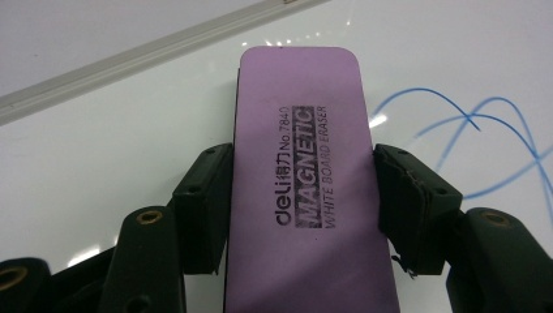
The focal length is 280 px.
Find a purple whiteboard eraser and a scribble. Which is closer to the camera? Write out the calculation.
Purple whiteboard eraser: at (309, 264), depth ≈ 7.8 cm
Scribble: at (466, 118), depth ≈ 14.0 cm
Compare the depths: 7.8 < 14.0
Answer: purple whiteboard eraser
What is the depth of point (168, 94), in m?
0.147
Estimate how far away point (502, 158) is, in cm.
13.1
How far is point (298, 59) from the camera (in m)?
0.105
